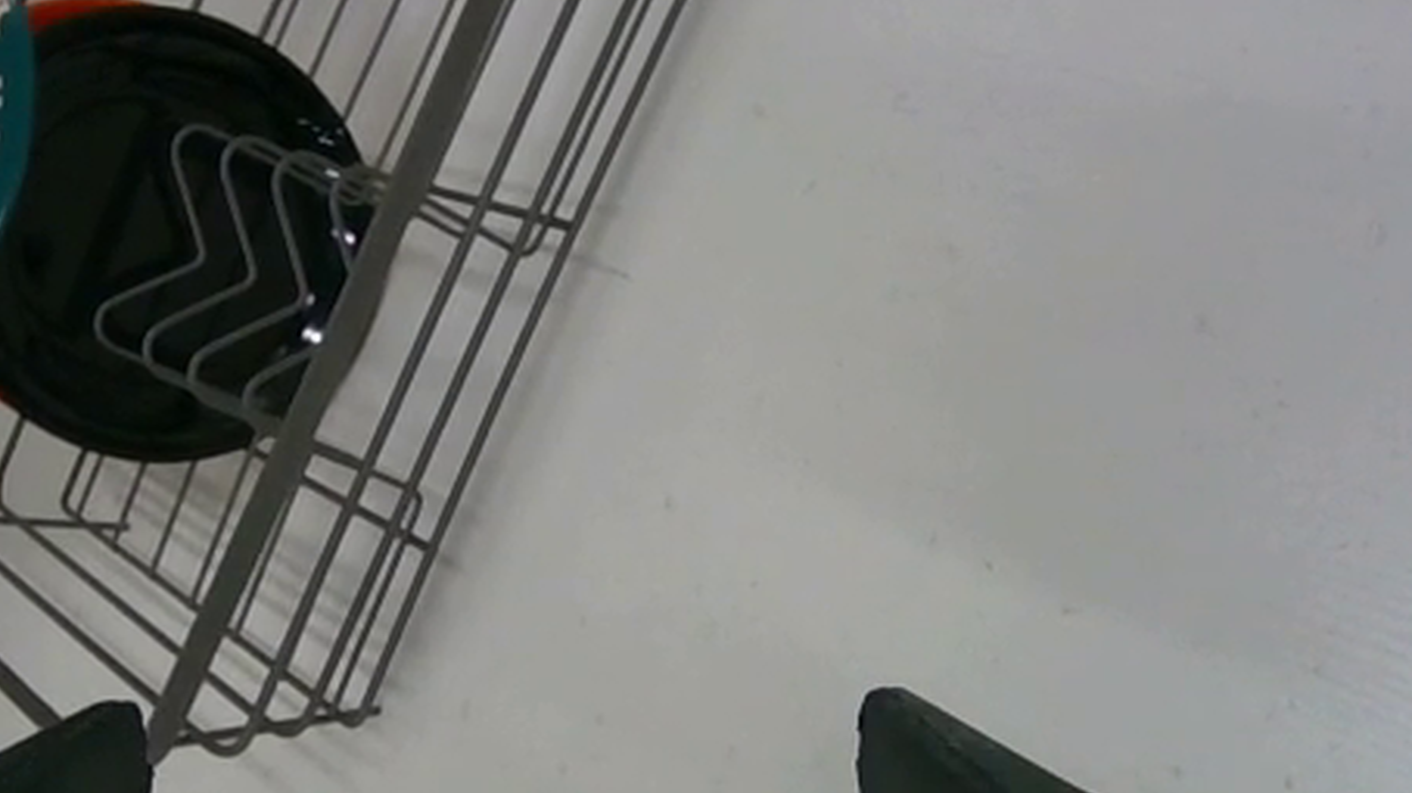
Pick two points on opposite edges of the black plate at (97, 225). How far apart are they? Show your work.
True span ≈ 14.7 cm
Opposite edges: (104, 451), (232, 28)
Apparent span = √((232 - 104)² + (451 - 28)²) = 442 px
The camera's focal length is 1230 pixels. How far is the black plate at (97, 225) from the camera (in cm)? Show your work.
Depth = focal length · true span / apparent span = 1230 · 14.7 / 442 = 40.9 cm
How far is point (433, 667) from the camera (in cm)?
40.7
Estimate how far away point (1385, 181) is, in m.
0.269
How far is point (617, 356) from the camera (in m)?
0.388
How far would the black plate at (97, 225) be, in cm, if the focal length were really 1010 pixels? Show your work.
Depth = focal length · true span / apparent span = 1010 · 14.7 / 442 = 33.6 cm
